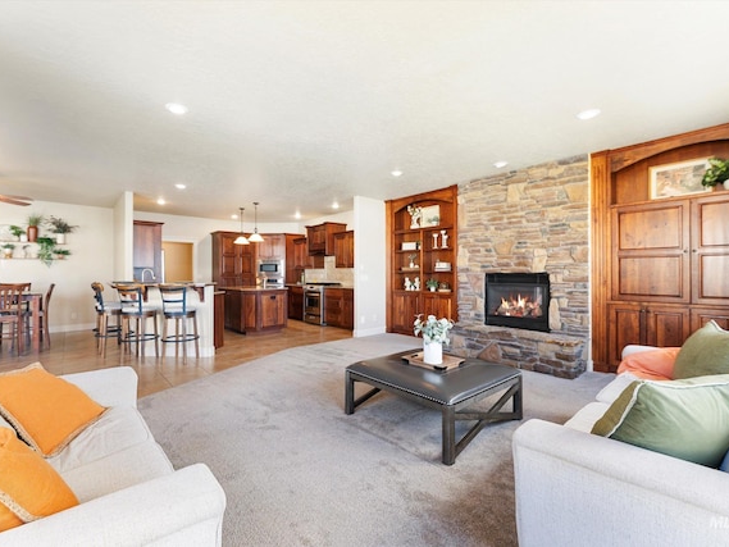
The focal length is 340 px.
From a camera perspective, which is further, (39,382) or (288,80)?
(288,80)

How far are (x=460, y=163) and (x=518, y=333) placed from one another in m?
2.37

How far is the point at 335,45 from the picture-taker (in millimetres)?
2194

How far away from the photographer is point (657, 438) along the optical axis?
111cm

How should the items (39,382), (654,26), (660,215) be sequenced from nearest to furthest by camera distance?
1. (39,382)
2. (654,26)
3. (660,215)

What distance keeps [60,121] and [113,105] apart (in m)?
0.76

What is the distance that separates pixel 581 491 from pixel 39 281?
29.5ft

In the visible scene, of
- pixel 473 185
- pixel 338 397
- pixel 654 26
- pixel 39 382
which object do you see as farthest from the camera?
pixel 473 185

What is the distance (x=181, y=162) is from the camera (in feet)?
14.5

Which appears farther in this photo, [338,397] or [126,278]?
[126,278]

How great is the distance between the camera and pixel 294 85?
2655mm

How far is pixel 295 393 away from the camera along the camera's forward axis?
3.36m

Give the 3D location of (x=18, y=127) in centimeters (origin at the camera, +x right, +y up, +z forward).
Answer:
(-341, 144, 331)

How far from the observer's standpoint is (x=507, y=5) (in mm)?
1907

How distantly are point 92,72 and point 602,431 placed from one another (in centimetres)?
364

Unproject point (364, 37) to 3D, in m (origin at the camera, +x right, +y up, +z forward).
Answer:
(0.00, 1.46, 2.13)

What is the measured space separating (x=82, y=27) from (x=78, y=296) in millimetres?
6886

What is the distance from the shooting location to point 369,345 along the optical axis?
564cm

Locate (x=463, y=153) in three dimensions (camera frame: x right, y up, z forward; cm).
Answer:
(121, 149, 426)

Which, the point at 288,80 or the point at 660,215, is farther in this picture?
the point at 660,215

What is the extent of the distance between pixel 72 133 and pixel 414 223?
5.19m

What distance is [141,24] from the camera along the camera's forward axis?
6.49 feet

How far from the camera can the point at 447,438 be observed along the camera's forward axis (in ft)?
7.10
